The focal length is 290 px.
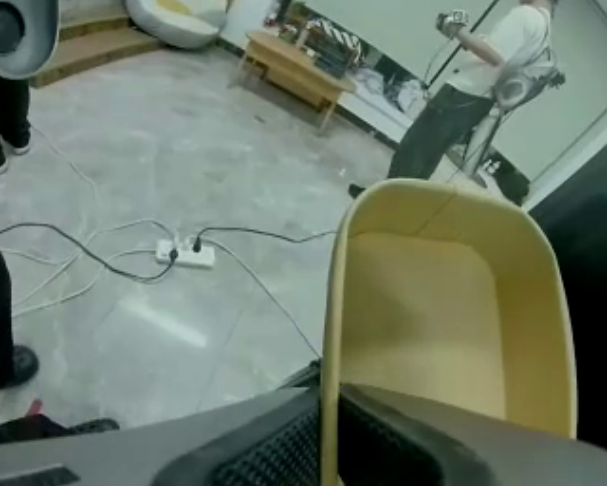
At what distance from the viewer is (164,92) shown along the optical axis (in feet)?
5.50

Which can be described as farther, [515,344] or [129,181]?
[129,181]

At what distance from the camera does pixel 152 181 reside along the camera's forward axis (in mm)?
1227

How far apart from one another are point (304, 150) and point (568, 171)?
313.0cm

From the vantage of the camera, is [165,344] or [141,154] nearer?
[165,344]

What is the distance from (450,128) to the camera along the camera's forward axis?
1.39 metres

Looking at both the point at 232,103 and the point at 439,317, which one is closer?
the point at 439,317

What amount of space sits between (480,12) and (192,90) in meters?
2.64

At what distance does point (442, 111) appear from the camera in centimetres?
135.6

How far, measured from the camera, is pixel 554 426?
0.10m

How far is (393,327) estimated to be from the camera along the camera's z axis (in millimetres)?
140

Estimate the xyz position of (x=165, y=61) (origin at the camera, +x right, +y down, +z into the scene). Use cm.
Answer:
(-109.2, -139.1, 192.4)

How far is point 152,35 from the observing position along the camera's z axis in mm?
1832

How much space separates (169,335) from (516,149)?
3.73 metres

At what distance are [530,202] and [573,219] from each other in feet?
12.46

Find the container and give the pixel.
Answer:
(444,316)

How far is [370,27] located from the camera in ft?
7.59

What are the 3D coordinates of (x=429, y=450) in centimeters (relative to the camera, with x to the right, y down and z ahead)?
(3.0, 5.3, 5.8)
